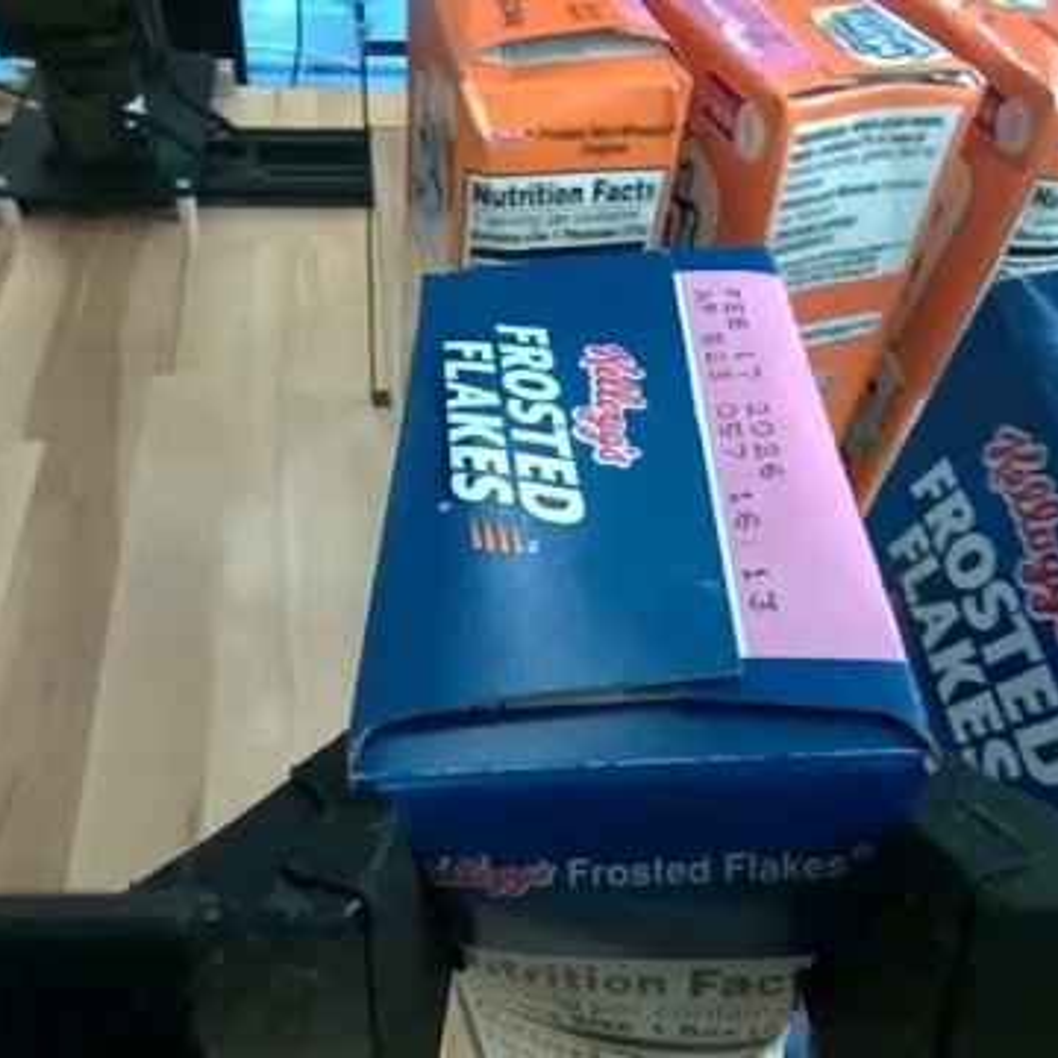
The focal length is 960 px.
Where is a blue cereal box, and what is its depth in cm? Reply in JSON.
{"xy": [639, 736], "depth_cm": 6.8}
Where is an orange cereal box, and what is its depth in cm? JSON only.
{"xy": [548, 83], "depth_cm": 15.5}
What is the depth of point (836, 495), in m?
0.082
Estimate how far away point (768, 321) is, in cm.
10.1
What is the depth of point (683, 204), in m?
0.197
